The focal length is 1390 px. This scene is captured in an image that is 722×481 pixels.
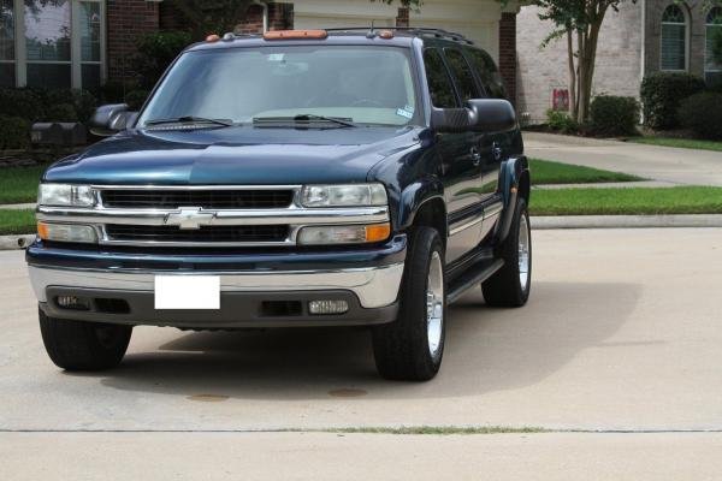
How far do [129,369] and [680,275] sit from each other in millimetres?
5311

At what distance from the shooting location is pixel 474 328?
9.30 metres

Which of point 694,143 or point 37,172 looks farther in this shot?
point 694,143

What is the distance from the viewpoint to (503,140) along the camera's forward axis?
9.78 meters

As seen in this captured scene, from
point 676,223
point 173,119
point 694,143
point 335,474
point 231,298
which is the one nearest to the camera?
point 335,474

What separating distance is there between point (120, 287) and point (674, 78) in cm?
2729

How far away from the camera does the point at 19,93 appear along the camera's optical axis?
72.9ft

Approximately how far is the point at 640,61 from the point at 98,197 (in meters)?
28.2

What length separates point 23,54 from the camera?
23.3 metres

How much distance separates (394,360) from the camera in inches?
287

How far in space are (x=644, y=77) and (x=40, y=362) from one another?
87.9 ft

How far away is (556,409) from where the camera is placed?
6.82 m

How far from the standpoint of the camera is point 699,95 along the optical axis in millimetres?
30484

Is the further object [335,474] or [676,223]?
[676,223]

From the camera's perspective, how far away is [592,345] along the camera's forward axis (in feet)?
28.2

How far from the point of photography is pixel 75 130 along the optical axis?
12203mm

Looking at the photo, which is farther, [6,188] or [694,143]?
[694,143]

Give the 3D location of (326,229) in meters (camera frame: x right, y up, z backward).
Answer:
(-0.17, 0.06, -6.84)

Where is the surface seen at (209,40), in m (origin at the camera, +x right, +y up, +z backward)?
(-0.95, 1.26, -8.79)

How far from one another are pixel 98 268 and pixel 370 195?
55.7 inches

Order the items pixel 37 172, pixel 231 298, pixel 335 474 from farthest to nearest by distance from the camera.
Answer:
pixel 37 172 > pixel 231 298 > pixel 335 474

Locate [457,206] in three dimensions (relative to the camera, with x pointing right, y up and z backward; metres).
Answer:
(0.58, 0.20, -8.29)

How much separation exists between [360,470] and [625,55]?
29.7 meters
